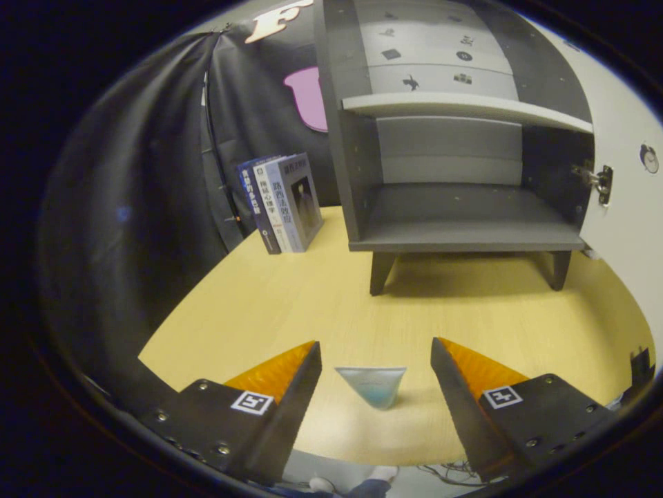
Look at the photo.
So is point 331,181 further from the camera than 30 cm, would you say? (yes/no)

Yes

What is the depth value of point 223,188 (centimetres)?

77.3

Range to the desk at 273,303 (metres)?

0.413

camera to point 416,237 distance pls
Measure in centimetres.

28.8

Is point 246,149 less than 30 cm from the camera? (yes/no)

No

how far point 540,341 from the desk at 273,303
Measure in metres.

0.460

